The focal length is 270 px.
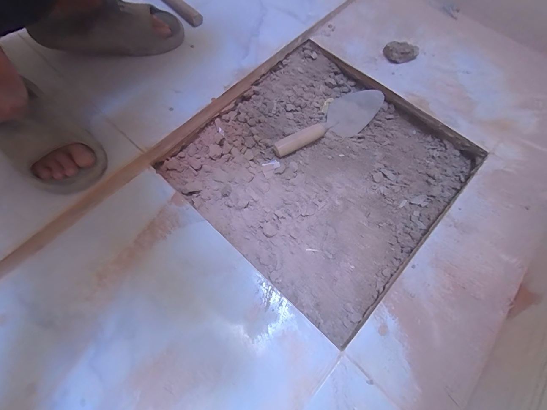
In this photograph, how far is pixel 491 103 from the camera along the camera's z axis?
603 millimetres

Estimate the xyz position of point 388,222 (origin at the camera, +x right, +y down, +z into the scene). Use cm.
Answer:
(23.4, 3.6, 54.1)

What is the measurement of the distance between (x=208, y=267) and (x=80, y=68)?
522mm

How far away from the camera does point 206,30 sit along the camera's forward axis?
668 mm

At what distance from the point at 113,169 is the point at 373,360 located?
0.563m

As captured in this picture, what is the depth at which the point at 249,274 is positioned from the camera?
0.461 m

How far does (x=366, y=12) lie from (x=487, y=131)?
0.455 meters

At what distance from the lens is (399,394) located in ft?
1.298

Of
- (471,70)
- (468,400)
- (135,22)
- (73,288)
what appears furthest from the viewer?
(471,70)

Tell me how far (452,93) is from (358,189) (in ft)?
1.071

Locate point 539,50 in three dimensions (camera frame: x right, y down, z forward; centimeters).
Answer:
(68.1, -39.5, 68.1)

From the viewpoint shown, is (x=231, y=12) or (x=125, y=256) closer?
(x=125, y=256)

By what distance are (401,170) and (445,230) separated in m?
0.159

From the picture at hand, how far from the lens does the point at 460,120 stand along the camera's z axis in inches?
23.23

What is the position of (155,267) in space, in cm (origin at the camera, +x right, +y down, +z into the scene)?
(-20.8, 11.0, 46.7)

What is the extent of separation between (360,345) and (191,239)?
335 mm

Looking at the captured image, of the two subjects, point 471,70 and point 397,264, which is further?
point 471,70

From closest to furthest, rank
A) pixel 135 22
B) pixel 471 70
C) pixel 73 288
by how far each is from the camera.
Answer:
pixel 73 288
pixel 135 22
pixel 471 70

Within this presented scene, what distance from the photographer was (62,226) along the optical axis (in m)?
0.470

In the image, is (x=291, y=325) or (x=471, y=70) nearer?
(x=291, y=325)

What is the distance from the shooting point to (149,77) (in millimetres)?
602

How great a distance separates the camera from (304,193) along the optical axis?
21.49 inches

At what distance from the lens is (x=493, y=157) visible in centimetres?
54.7
